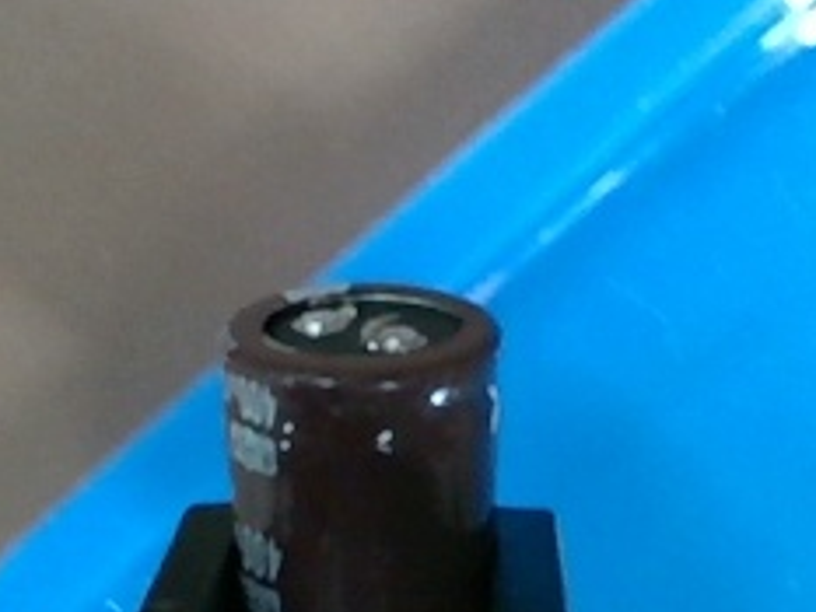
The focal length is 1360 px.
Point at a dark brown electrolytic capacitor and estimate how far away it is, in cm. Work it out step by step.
Position in the image: (358, 389)
Opposite edges: (246, 599), (488, 599)
Apparent size = 488 - 246 = 242 px
True size ~ 2.6 cm
Depth = focal length * true size / apparent size = 1360 * 2.6 / 242 = 14.6 cm
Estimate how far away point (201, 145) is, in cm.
23.0
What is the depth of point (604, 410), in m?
0.23
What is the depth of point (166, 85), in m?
0.23
